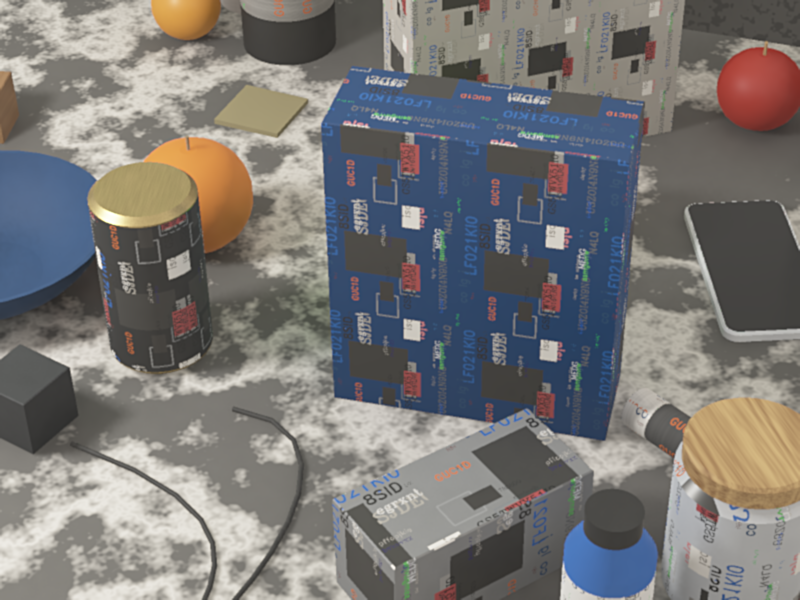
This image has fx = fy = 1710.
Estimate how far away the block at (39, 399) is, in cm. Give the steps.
Real size: about 5.7 cm
Opposite edges: (39, 353), (39, 448)
Size in the image = 448 - 353 = 95 px
Depth = focal length * real size / size in the image = 1710 * 5.7 / 95 = 102.6 cm
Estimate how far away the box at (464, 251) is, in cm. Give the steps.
Real size: about 17.5 cm
Opposite edges: (326, 235), (629, 271)
Size in the image = sqrt((629 - 326)^2 + (271 - 235)^2) = 305 px
Depth = focal length * real size / size in the image = 1710 * 17.5 / 305 = 98.1 cm
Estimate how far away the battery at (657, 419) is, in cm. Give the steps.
Real size: about 2.5 cm
Opposite edges: (645, 438), (668, 403)
Size in the image = sqrt((668 - 645)^2 + (438 - 403)^2) = 42 px
Depth = focal length * real size / size in the image = 1710 * 2.5 / 42 = 101.8 cm
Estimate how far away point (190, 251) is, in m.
1.033
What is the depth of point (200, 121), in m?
1.309
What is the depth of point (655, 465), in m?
1.010
